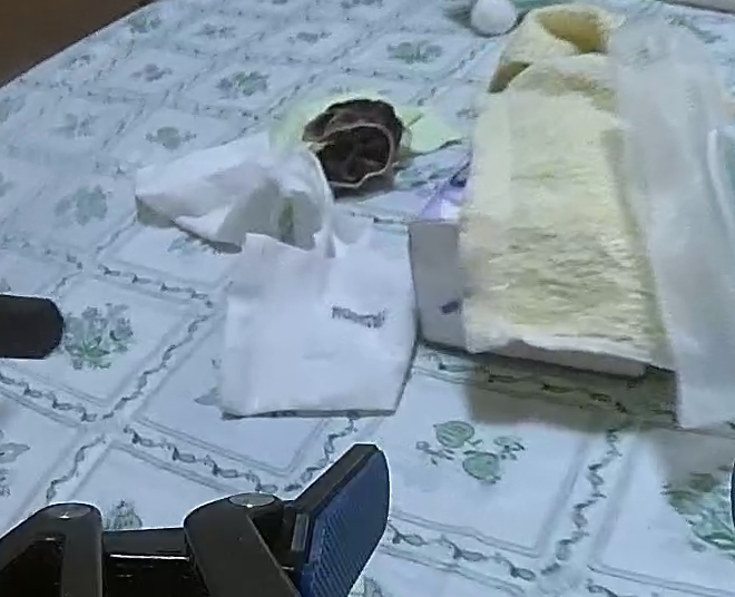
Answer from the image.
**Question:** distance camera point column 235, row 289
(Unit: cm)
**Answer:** Its depth is about 37.3 cm.

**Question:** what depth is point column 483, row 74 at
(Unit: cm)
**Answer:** I'd say 56.0 cm.

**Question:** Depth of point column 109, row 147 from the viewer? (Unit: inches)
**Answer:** Around 21.7 in.

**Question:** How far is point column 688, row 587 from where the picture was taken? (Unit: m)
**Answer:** Around 0.238 m.

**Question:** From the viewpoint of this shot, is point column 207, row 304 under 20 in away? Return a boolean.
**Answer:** true

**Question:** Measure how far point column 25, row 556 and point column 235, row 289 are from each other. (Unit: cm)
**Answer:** About 29.1 cm apart.

